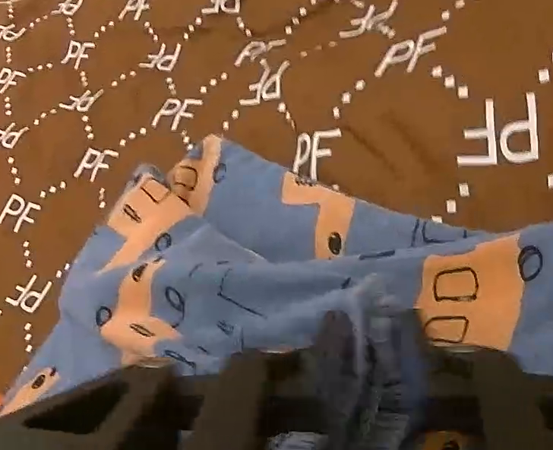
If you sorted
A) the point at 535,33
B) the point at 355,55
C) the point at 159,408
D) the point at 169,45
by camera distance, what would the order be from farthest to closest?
the point at 169,45 → the point at 355,55 → the point at 535,33 → the point at 159,408

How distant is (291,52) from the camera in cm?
33.9

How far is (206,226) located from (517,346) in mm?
144

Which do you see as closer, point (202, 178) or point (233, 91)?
point (202, 178)

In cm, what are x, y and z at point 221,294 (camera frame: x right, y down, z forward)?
(-1.8, 2.2, 18.2)

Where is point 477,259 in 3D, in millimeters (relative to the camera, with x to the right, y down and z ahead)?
(64, 12, 173)

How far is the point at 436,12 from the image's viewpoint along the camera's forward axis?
0.257 m

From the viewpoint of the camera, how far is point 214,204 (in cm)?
28.0

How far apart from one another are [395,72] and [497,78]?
0.055m

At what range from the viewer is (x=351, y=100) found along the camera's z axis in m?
0.258

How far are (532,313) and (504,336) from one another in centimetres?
1.1

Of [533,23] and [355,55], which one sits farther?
[355,55]

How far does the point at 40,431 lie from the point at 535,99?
0.189 m

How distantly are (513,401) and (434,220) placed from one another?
0.126 m

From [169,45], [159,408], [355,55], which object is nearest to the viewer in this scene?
[159,408]

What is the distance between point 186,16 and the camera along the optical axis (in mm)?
434

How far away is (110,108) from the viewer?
421 millimetres

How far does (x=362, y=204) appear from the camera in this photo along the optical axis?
0.221 metres

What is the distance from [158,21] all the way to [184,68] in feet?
0.217

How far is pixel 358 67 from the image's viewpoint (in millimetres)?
269

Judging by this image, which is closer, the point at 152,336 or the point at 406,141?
the point at 152,336

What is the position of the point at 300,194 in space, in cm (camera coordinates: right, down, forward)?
(1.0, -1.3, 24.6)

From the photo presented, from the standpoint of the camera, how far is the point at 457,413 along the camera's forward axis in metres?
0.085
